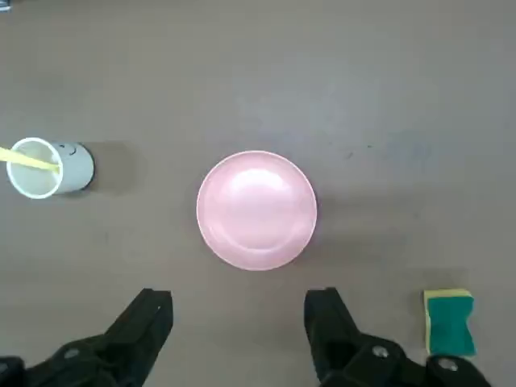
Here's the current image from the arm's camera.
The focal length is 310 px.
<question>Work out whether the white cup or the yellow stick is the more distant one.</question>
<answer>the white cup</answer>
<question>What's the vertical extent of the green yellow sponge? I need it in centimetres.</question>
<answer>3.1 cm</answer>
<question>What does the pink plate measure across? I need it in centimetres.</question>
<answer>19.9 cm</answer>
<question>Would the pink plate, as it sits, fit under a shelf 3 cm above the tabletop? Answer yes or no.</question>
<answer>yes</answer>
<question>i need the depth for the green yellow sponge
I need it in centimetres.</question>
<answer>49.3 cm</answer>
